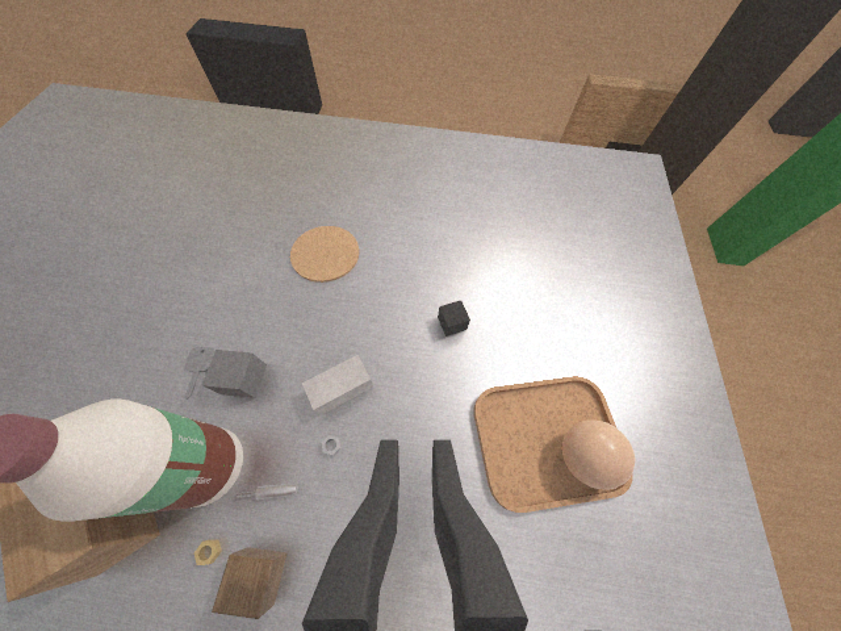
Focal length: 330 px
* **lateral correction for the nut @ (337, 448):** left
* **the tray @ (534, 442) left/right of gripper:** right
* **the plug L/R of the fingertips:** left
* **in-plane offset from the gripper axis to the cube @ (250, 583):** left 4.8 in and down 7.0 in
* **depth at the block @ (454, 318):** 14.0 in
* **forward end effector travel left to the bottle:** 1.7 in
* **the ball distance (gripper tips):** 8.3 in
